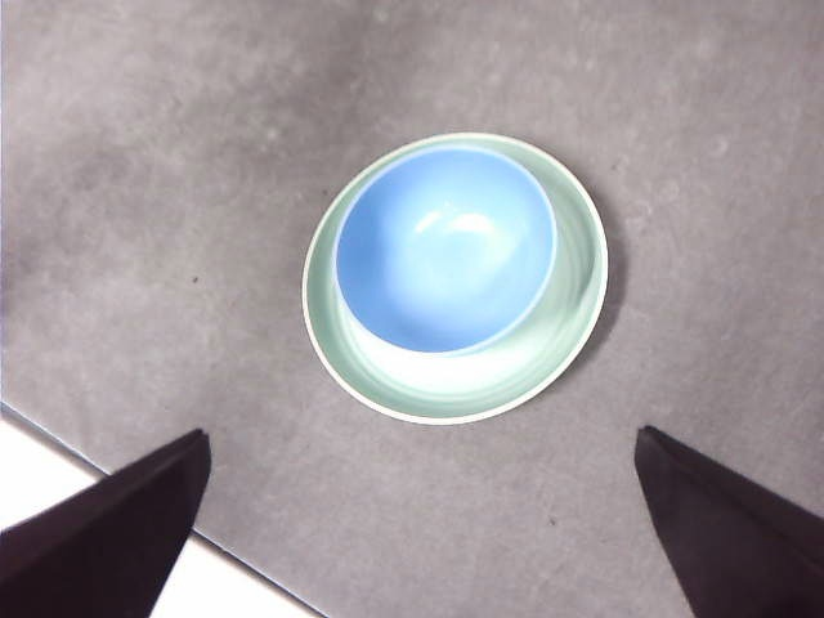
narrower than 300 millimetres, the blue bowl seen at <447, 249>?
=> yes
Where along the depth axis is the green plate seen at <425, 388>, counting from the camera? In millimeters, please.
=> ~377 millimetres
